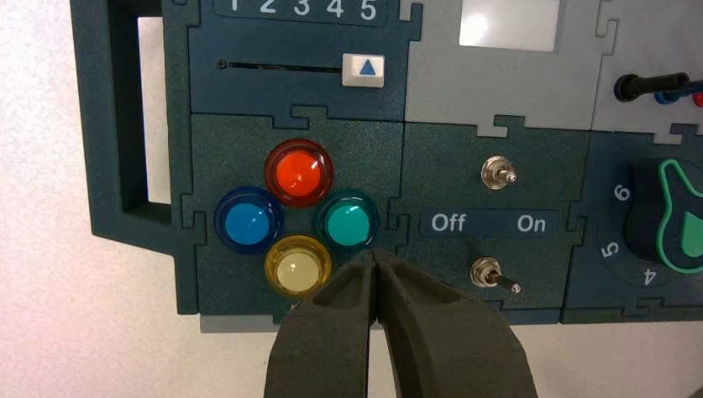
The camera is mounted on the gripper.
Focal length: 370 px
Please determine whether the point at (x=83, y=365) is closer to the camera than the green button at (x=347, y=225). no
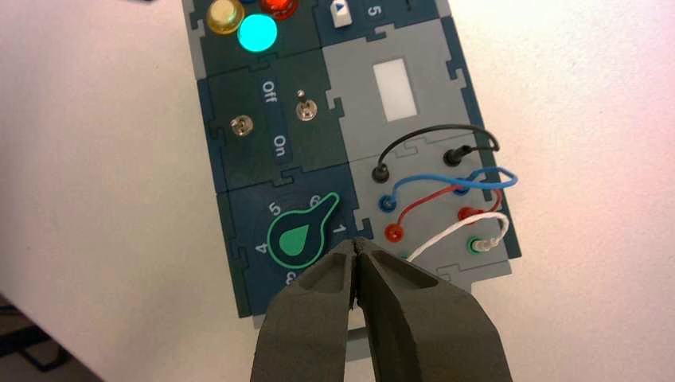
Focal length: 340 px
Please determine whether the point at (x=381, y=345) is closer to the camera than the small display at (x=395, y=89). yes
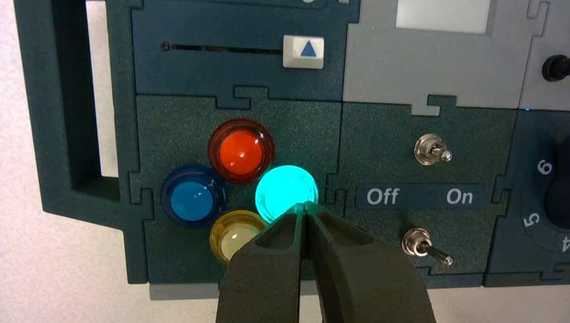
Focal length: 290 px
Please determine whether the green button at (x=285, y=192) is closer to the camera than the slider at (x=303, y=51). no
